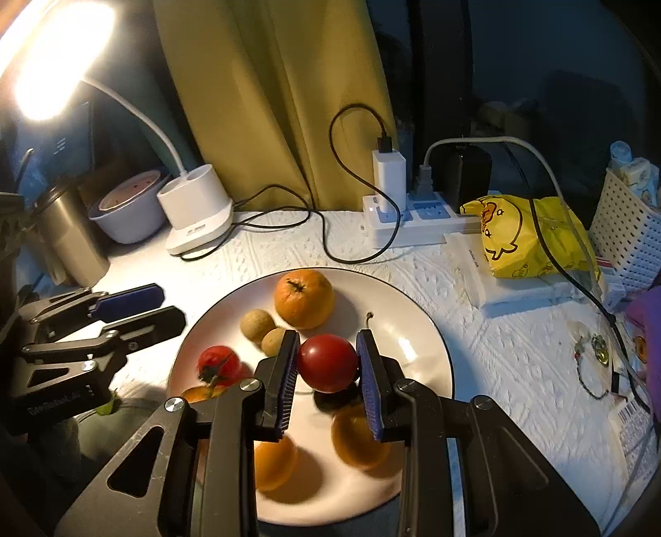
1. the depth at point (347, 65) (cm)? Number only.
17.5
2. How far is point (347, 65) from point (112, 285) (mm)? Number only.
382
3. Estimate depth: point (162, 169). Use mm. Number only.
333
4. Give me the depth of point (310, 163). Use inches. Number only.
11.0
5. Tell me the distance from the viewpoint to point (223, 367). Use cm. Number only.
13.6
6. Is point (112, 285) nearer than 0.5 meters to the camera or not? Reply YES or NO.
YES
